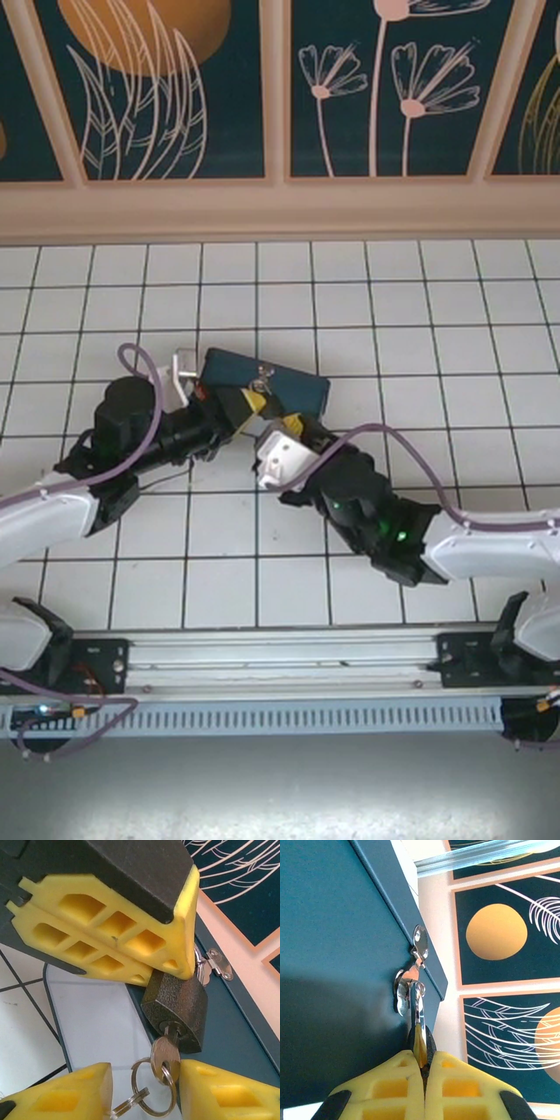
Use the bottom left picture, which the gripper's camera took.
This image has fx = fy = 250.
Query: Tell me if the tool tip is pointed at the black padlock seen at x=177, y=1008 with no more than 40 millimeters of miss. True or false?
Result: true
Query: What lateral offset separates the silver key seen at x=163, y=1059 from the gripper's fingertips? Use millimetres. Use a full sentence.
Result: For the fingers to line up with the silver key seen at x=163, y=1059, the hand should shift 6 millimeters to the right.
Query: Please estimate how far the black padlock seen at x=177, y=1008 lies ahead of the gripper tips along its pointing axis. Use millimetres. Use a full sentence.
Result: The axial distance from the jaws to the black padlock seen at x=177, y=1008 is 9 millimeters.
